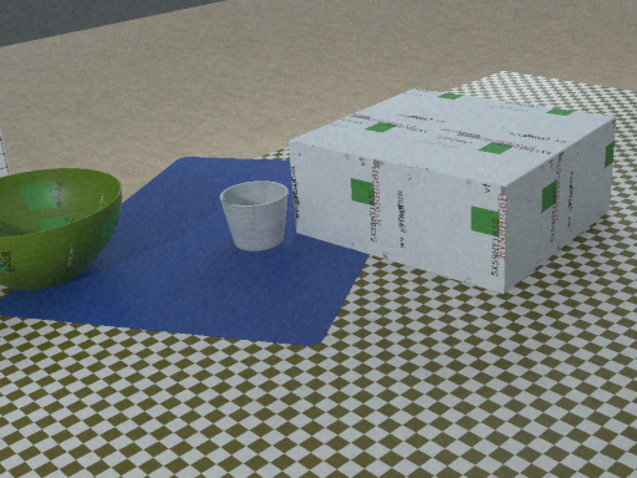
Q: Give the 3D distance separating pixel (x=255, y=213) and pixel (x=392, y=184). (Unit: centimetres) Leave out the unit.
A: 11.8
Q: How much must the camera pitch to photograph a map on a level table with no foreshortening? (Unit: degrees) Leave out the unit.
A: 65
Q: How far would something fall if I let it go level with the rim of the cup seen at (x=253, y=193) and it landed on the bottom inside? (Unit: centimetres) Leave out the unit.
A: 4.1
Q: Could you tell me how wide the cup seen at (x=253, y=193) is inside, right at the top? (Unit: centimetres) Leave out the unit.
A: 5.2
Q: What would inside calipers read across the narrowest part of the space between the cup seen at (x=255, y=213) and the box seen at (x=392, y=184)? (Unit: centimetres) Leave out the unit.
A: 0.5
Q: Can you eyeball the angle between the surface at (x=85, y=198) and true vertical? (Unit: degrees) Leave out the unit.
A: 25
